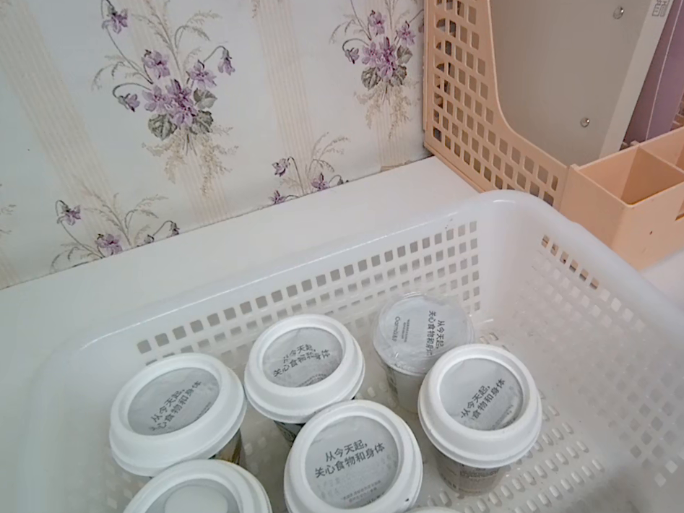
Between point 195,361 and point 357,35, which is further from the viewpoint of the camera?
point 357,35

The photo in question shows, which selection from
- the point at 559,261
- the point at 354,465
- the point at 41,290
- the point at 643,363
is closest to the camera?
the point at 354,465

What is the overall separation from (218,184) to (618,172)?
424 mm

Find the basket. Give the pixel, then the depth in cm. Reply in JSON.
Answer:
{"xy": [627, 351], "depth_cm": 29.5}

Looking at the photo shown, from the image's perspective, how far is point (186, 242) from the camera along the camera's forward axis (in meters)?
0.546

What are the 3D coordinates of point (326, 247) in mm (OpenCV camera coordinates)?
(-8, -5, 352)

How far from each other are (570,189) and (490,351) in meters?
0.213

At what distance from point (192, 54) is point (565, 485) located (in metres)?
0.487

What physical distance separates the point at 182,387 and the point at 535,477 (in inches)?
9.13

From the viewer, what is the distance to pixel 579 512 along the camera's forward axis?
283 mm

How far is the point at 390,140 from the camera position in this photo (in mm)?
644

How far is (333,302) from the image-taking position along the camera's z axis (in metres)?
0.350

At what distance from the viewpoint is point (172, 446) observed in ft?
0.864

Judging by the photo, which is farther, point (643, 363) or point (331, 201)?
point (331, 201)

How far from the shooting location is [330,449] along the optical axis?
0.257m

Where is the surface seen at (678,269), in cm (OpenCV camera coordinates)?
(33.2, 1.1, 43.2)

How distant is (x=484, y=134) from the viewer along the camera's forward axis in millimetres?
527

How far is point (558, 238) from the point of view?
338 mm
